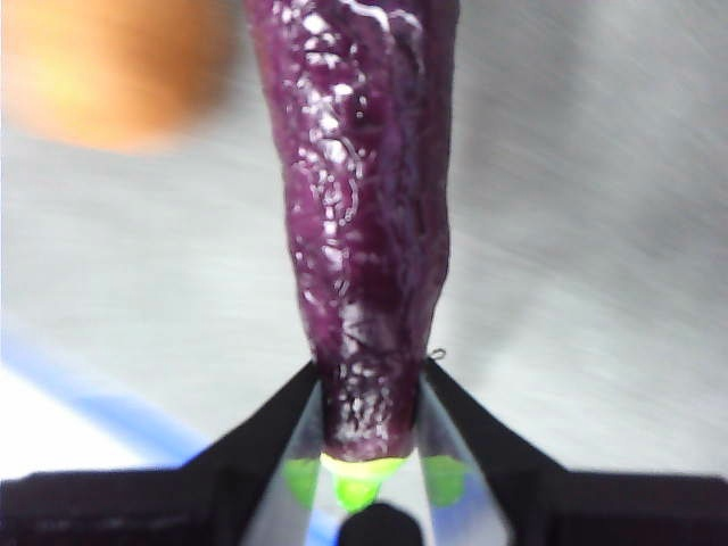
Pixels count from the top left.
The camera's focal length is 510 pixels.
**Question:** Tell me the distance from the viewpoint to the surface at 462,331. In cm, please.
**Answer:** 18.4 centimetres

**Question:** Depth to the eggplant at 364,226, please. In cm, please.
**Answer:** 9.6 centimetres

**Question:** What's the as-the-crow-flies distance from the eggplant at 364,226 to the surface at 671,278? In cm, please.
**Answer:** 11.5 centimetres

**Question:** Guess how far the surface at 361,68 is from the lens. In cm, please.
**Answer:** 8.5 centimetres

